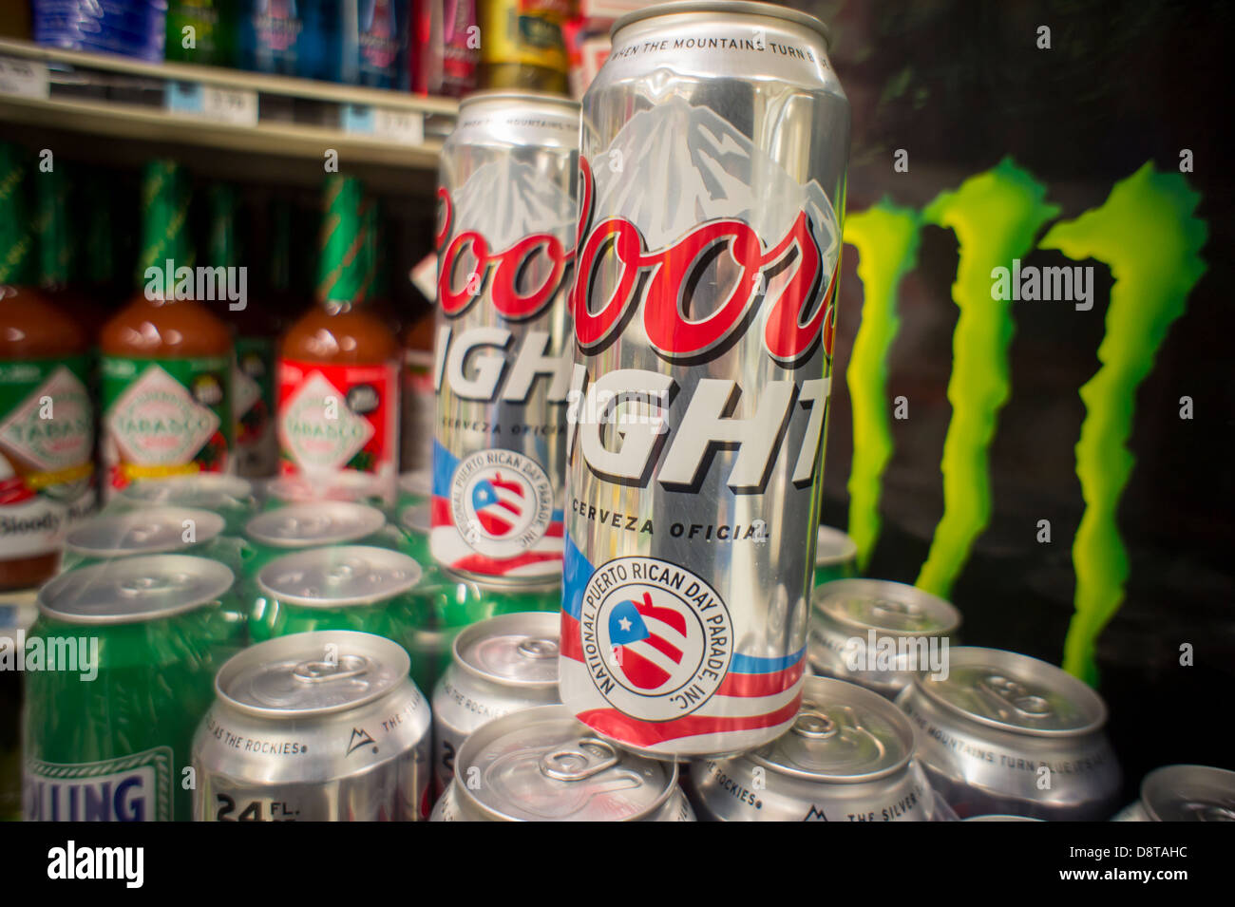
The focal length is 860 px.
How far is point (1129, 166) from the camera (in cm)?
32.9
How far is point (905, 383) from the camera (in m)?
0.445
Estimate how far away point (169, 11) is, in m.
0.469
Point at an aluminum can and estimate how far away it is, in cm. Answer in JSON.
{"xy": [504, 337], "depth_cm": 35.0}
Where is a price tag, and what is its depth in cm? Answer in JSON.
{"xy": [213, 103], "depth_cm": 45.6}
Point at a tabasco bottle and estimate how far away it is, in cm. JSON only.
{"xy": [167, 355], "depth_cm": 49.1}
